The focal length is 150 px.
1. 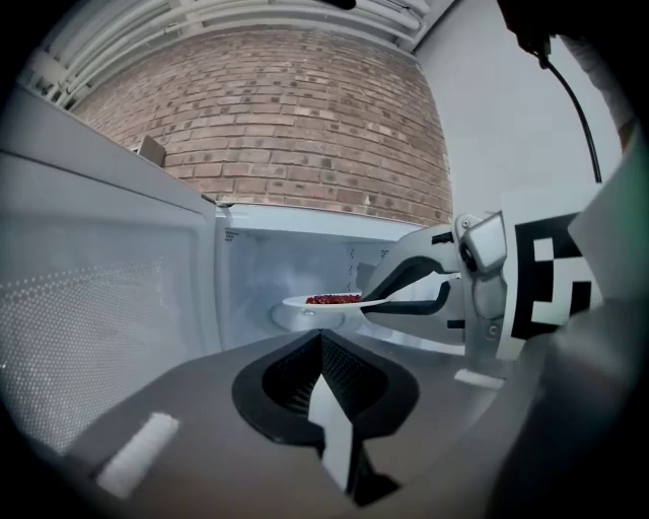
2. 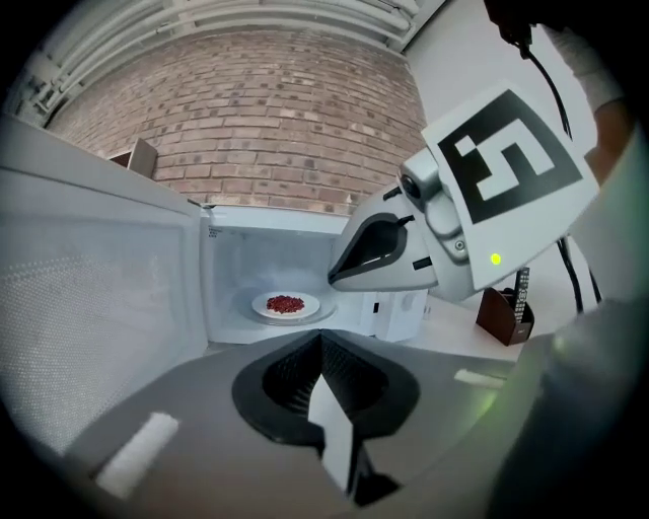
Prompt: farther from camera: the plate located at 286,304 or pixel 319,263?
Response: Pixel 319,263

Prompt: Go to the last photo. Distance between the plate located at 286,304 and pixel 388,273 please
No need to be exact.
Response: Around 0.27 m

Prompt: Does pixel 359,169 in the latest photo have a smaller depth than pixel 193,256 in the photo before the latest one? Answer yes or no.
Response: No

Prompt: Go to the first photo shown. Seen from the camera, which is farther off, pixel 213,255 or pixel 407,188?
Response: Pixel 407,188

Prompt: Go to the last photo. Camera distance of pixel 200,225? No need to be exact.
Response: Around 0.19 m

